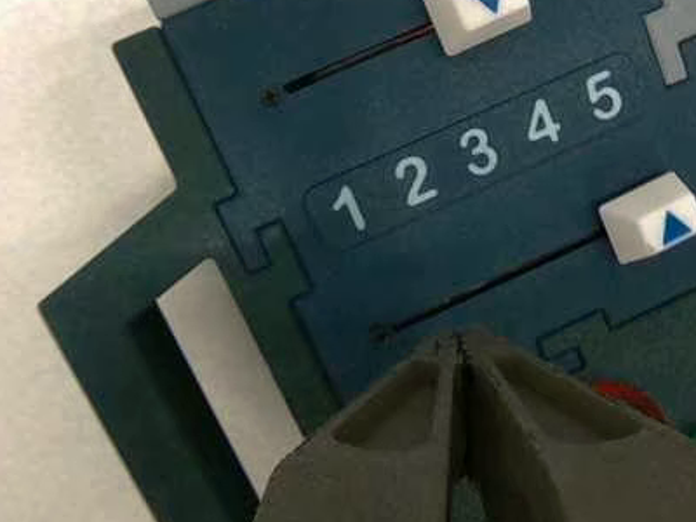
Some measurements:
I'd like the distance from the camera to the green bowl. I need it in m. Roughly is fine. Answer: No green bowl visible
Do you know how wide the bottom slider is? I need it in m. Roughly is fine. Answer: 0.02 m
